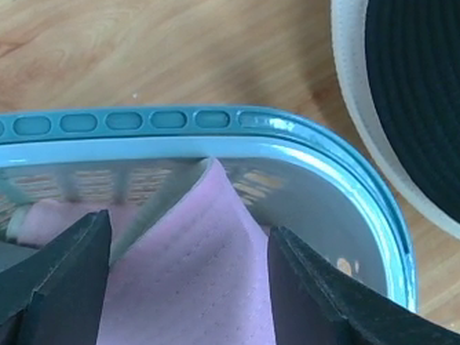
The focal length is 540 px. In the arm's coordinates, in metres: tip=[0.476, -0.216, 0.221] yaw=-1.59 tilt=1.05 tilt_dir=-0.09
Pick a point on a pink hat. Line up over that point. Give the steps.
Pink hat: at (196, 283)
Where the gripper would land: (182, 232)
Error right in the image ≈ 0.005 m
Error up in the image ≈ -0.015 m
Image right, in the arm's axes = (cos(yaw), sin(yaw)) = (cos(-1.59), sin(-1.59)) = (-0.019, -1.000)
Image up, in the arm's axes = (-sin(yaw), cos(yaw)) = (1.000, -0.019)
Move = error right * image right + error up * image up = 0.005 * (-0.019, -1.000) + (-0.015) * (1.000, -0.019) = (-0.015, -0.005) m
Target = tip + move = (0.476, -0.216) + (-0.015, -0.005) = (0.461, -0.221) m
Distance to move = sqrt((-0.015)^2 + (-0.005)^2) = 0.016 m
Lined up already (within 0.02 m)? 0.016 < 0.02, so yes
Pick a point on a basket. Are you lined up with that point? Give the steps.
Basket: at (115, 122)
Where the gripper would land: (182, 232)
Error right in the image ≈ -0.022 m
Error up in the image ≈ 0.037 m
Image right, in the arm's axes = (cos(yaw), sin(yaw)) = (cos(-1.59), sin(-1.59)) = (-0.019, -1.000)
Image up, in the arm's axes = (-sin(yaw), cos(yaw)) = (1.000, -0.019)
Move = error right * image right + error up * image up = -0.022 * (-0.019, -1.000) + 0.037 * (1.000, -0.019) = (0.037, 0.021) m
Target = tip + move = (0.476, -0.216) + (0.037, 0.021) = (0.513, -0.195) m
Distance to move = sqrt(0.037^2 + 0.021^2) = 0.043 m
Lined up (within 0.02 m)? 0.043 >= 0.02, so no
